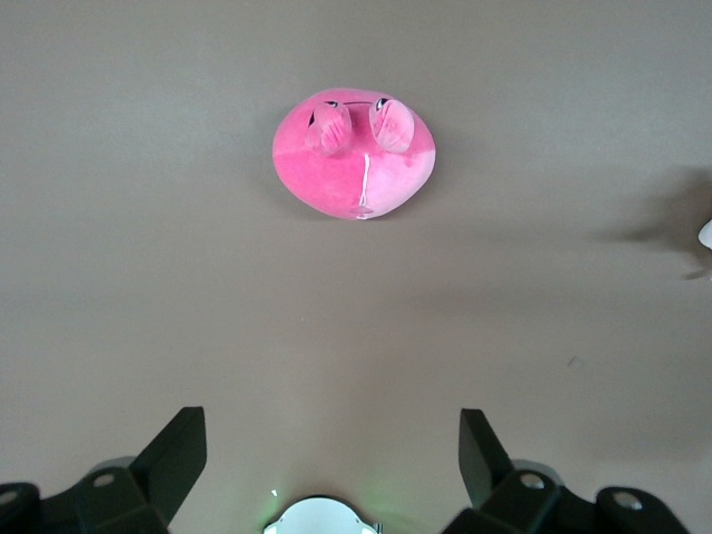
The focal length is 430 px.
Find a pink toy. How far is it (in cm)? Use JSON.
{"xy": [352, 152], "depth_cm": 44.1}
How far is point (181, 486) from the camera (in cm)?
13.2
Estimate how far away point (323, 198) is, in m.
0.496
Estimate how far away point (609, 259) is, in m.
0.621
